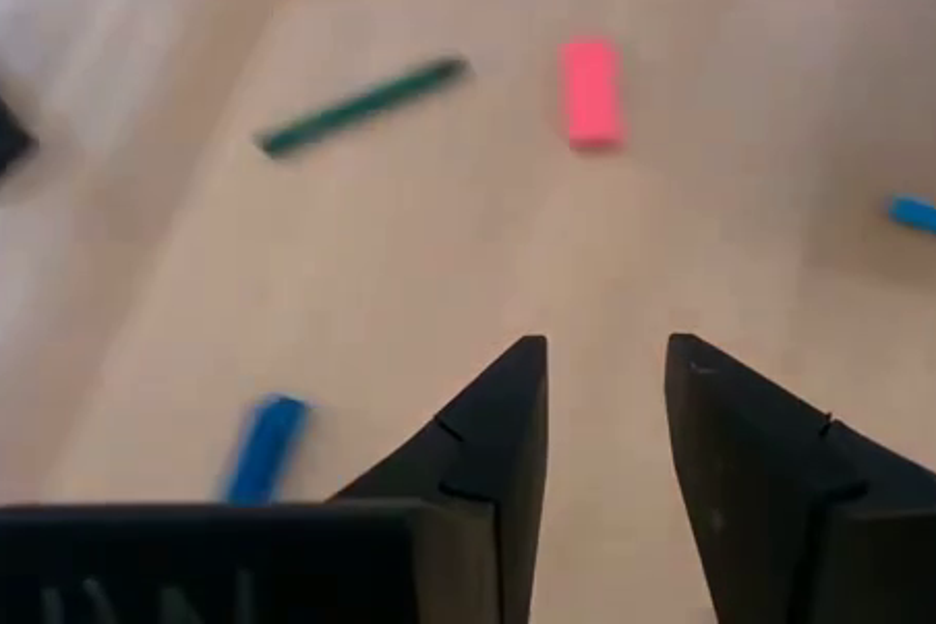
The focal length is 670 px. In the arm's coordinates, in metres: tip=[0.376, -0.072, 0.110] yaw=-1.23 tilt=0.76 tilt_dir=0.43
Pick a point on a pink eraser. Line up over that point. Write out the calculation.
Pink eraser: pixel (591, 92)
Going straight down, the gripper lands at: (607, 460)
Error right in the image ≈ 0.000 m
Error up in the image ≈ 0.135 m
Image right, in the arm's axes = (cos(yaw), sin(yaw)) = (cos(-1.23), sin(-1.23)) = (0.334, -0.942)
Image up, in the arm's axes = (-sin(yaw), cos(yaw)) = (0.942, 0.334)
Move = error right · image right + error up · image up = 0.000 · (0.334, -0.942) + 0.135 · (0.942, 0.334) = (0.127, 0.045) m
Target = tip + move = (0.376, -0.072) + (0.127, 0.045) = (0.503, -0.027) m
Distance to move = √(0.127² + 0.045²) = 0.135 m
Lined up to begin with (within 0.02 m)? 0.135 ≥ 0.02, so no
